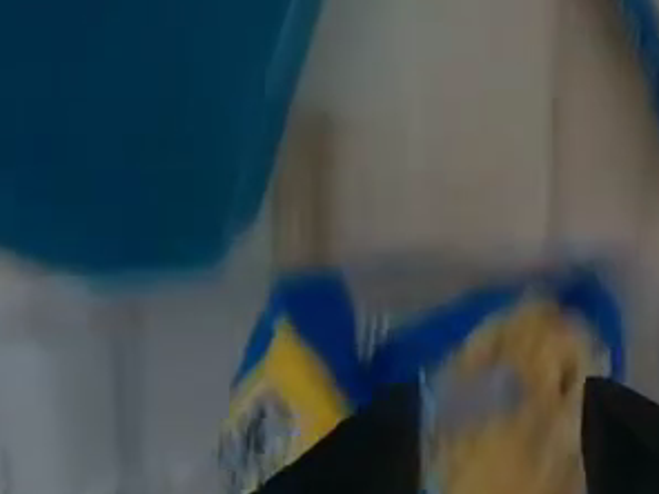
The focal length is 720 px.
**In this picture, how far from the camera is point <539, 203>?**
24.3 centimeters

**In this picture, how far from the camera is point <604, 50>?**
23.9 centimeters

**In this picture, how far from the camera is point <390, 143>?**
24.7 centimeters

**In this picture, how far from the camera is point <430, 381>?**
18.6 centimeters

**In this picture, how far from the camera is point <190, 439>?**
25.6 centimeters

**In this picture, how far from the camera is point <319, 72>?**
25.0 centimeters

